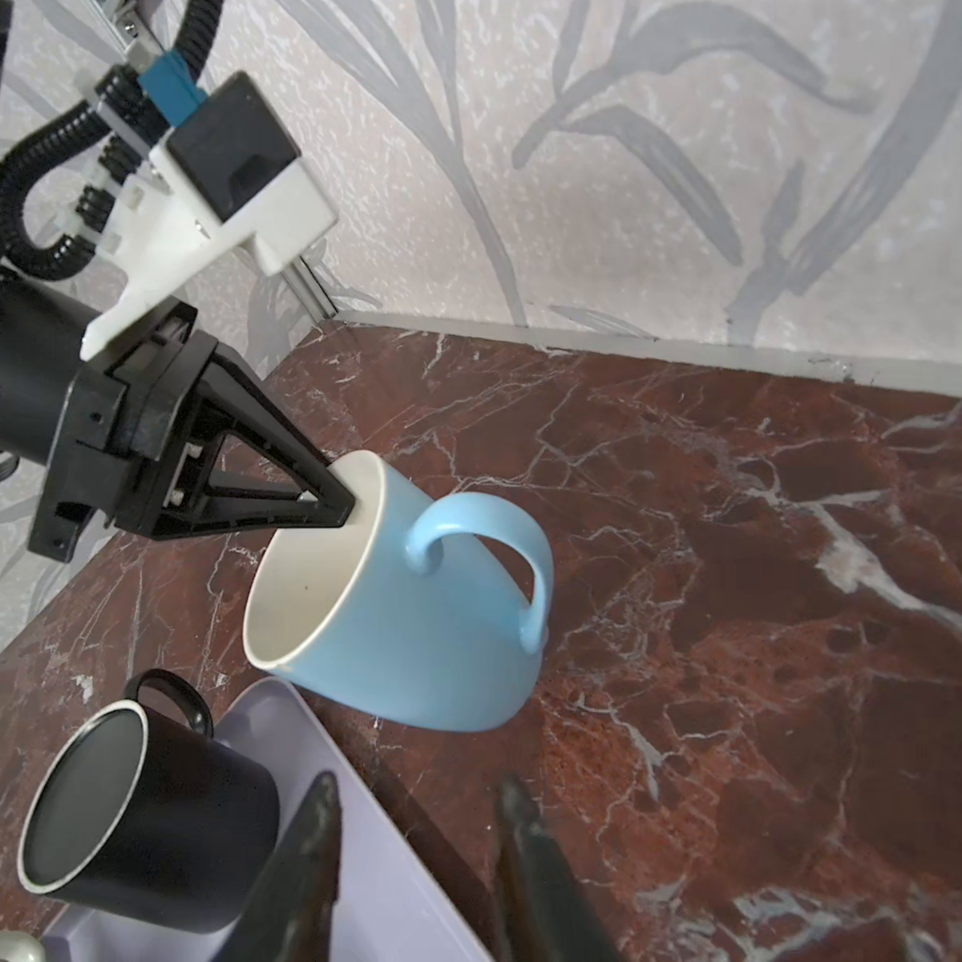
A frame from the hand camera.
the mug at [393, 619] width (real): 8 centimeters.
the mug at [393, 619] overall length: 12 centimeters.
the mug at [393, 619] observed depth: 17 centimeters.
